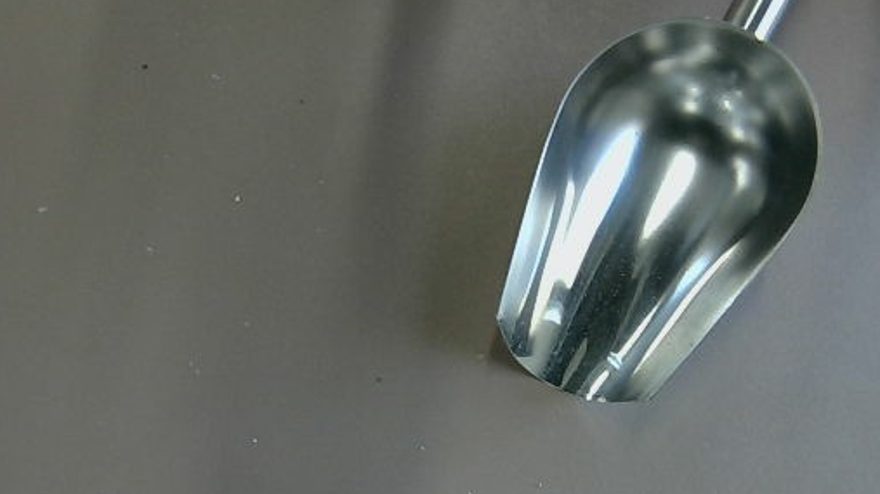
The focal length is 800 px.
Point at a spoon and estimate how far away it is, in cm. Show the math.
Position in the image: (674, 174)
Edge pixels: (560, 111), (807, 193)
Apparent size = √((807 − 560)² + (193 − 111)²) = 260 px
Actual size ≈ 9.5 cm
Distance from the camera = focal length × actual size / apparent size = 800 × 9.5 / 260 = 29.2 cm
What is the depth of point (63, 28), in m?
0.345
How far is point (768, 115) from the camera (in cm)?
29.6
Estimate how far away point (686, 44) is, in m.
0.295
